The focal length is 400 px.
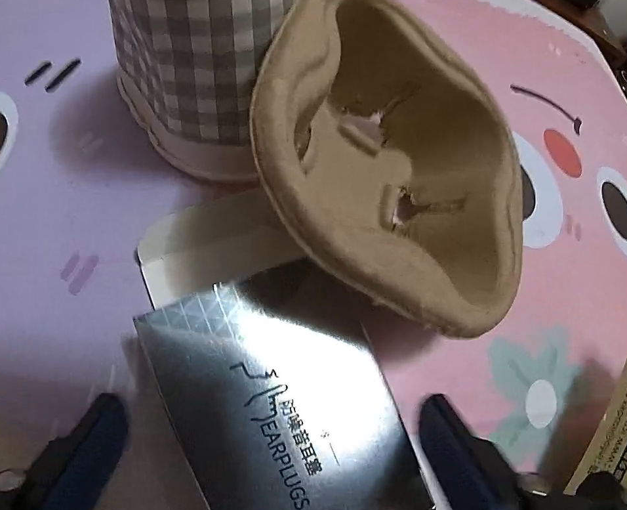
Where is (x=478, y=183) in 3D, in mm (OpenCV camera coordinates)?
(57, -25, 131)

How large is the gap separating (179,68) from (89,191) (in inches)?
2.41

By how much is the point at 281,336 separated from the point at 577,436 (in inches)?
5.94

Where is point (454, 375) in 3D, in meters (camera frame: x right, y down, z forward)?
(0.052, 0.043, 0.137)

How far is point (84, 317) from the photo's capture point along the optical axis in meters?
0.112

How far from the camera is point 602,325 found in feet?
0.550

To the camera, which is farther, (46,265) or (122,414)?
(46,265)

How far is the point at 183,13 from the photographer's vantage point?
7.8cm

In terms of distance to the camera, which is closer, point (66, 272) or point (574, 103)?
point (66, 272)

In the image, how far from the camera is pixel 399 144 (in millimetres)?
147

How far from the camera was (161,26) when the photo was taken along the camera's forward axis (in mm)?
82

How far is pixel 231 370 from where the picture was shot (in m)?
0.098

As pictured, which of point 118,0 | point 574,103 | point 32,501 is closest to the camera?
point 32,501

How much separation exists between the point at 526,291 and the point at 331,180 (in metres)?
0.099

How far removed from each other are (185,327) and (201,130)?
5.8 centimetres

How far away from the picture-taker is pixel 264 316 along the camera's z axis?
0.104 metres

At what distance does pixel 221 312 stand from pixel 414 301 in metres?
0.049

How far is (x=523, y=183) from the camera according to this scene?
0.180 metres

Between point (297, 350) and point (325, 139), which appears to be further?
point (325, 139)

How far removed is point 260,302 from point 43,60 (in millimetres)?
155

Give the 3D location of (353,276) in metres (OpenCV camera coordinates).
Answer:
(0.008, 0.004, 0.081)

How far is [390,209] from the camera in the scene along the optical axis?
0.465 ft

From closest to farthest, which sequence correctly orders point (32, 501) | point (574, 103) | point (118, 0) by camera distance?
point (32, 501), point (118, 0), point (574, 103)
